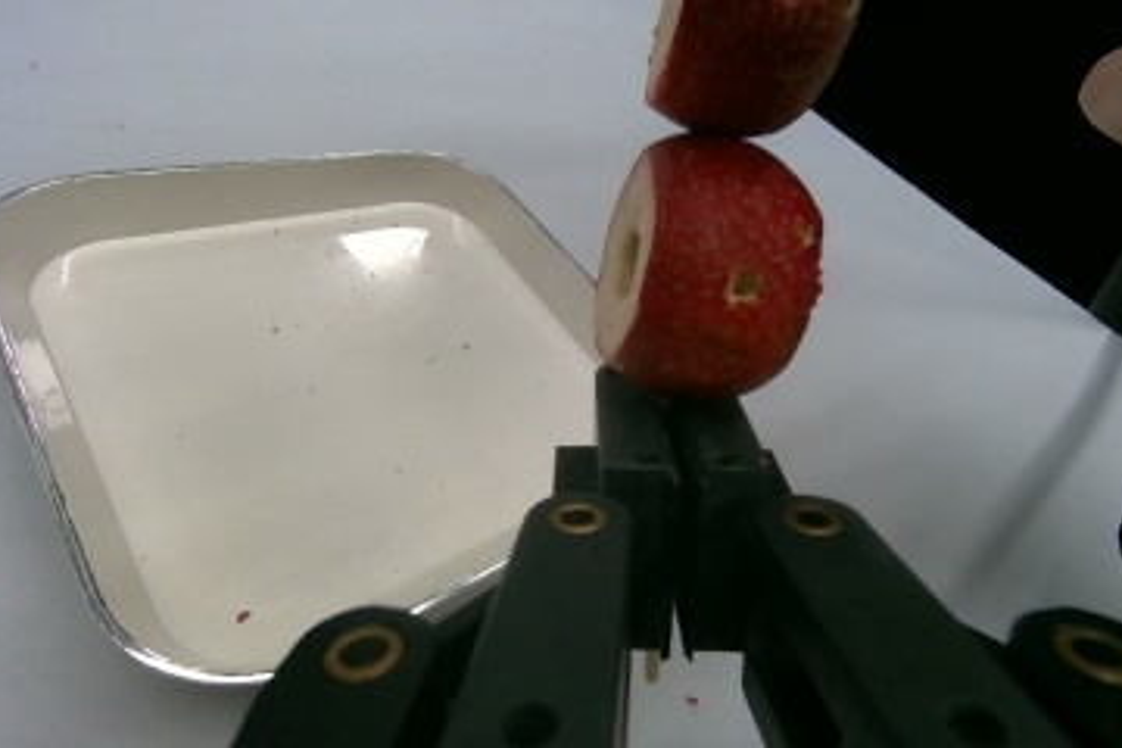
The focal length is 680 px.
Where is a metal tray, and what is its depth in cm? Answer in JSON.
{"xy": [291, 328], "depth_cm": 19.0}
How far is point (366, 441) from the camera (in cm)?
17.3
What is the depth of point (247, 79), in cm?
27.2
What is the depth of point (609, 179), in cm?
31.7
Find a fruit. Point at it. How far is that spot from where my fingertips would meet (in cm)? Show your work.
Where the fingertips would meet: at (644, 419), depth ~ 11.4 cm
Fruit: at (709, 291), depth ~ 8.0 cm
Forward = object depth - fingertip depth = 8.0 - 11.4 = -3.4 cm
Right of the fingertips ~ 0.5 cm
Down from the fingertips ~ -1.7 cm
Straight-line distance = sqrt(forward**2 + right**2 + down**2) = sqrt((-3.4)**2 + 0.5**2 + (-1.7)**2) = 3.8 cm
